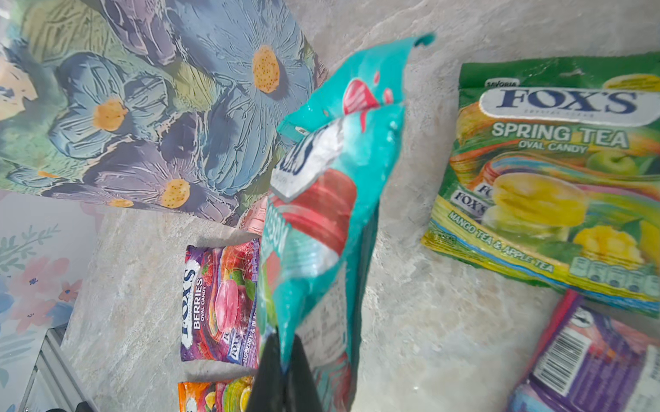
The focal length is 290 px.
- the spot at pixel (572, 177) range from camera: 22.0 centimetres
- camera-to-bag at (143, 73) distance: 15.8 centimetres
- the spot at pixel (120, 238) behind the spot at pixel (228, 314) (depth): 17.8 centimetres
- camera depth of the green Spring Tea packet at (556, 177): 22.3 centimetres
- the purple packet at (610, 375) distance to camera: 20.2 centimetres
- the Berries at (220, 303) depth estimate: 31.9 centimetres
- nearer item, the spot at pixel (376, 298) vs the spot at pixel (140, 363): The spot at pixel (376, 298)
